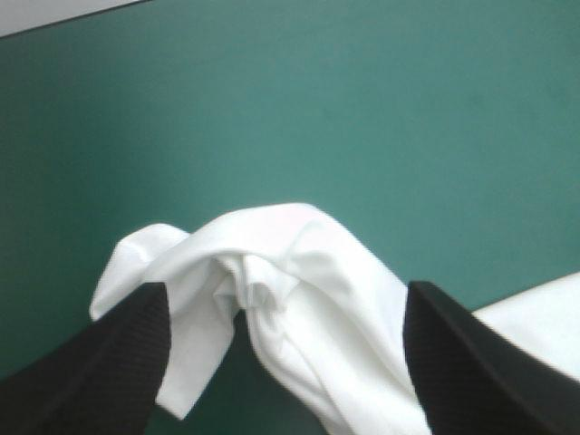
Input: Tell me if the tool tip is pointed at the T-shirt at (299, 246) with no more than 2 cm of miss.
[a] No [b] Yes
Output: a
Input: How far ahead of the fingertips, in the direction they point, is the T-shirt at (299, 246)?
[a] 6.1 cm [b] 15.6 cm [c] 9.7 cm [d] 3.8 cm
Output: c
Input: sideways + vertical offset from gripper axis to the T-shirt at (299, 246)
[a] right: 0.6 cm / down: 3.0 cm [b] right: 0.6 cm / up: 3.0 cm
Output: a
